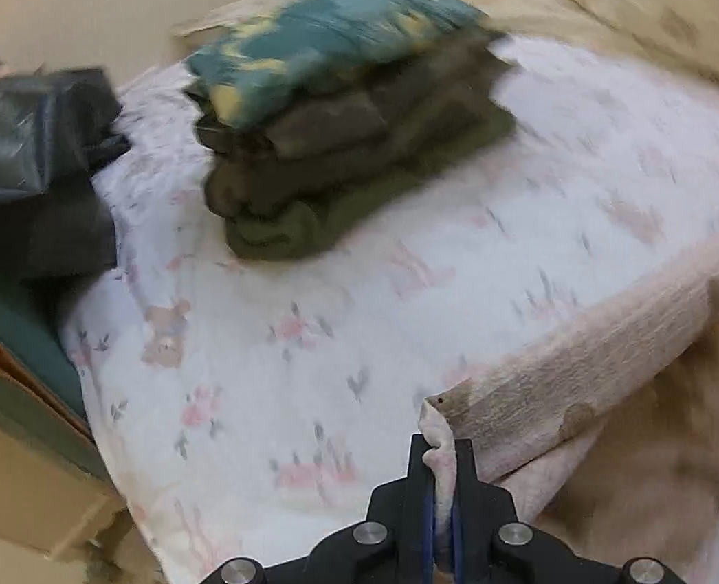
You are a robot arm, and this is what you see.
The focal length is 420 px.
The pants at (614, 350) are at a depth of five inches.
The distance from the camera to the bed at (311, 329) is thirteen inches.
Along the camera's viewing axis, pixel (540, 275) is thirteen inches out.
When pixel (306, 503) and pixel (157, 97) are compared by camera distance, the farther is pixel (157, 97).
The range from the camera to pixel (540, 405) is five inches.
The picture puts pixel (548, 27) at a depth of twenty-seven inches.
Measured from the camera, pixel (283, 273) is fourteen inches away.
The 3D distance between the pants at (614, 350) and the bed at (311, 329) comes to nine inches.
